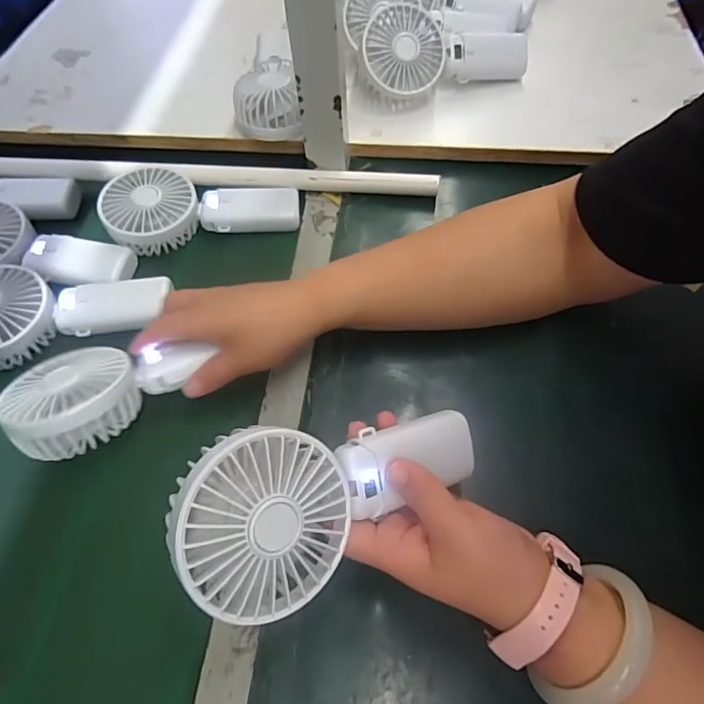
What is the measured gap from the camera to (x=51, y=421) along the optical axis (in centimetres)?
31.5

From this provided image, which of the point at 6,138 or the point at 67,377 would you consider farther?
the point at 6,138

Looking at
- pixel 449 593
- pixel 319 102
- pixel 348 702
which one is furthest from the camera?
pixel 319 102

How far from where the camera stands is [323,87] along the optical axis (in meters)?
0.403

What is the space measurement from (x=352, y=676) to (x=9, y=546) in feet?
0.813

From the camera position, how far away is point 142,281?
0.427 metres

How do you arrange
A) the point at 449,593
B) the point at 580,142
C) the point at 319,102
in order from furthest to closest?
the point at 580,142
the point at 319,102
the point at 449,593

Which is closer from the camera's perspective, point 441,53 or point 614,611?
point 614,611

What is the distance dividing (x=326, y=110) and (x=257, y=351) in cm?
22.8

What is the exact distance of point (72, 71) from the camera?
56.7cm

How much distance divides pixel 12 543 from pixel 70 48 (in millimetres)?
573

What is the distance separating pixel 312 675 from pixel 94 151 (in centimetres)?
53.6

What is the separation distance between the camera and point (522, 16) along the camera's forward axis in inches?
22.04

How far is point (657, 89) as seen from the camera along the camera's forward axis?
0.517 m

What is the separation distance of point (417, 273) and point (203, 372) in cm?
17.1

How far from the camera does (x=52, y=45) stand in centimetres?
59.0

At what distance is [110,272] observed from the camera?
437 mm

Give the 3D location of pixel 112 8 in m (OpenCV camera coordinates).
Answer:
(-0.326, -0.468, 0.642)

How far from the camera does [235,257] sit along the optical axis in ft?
1.535

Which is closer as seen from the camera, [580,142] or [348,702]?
[348,702]

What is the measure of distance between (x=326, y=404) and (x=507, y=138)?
32.4 cm

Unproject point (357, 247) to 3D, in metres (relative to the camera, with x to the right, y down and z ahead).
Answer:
(0.005, -0.098, 0.455)

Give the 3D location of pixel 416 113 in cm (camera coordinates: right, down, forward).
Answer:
(6.9, -25.3, 51.1)
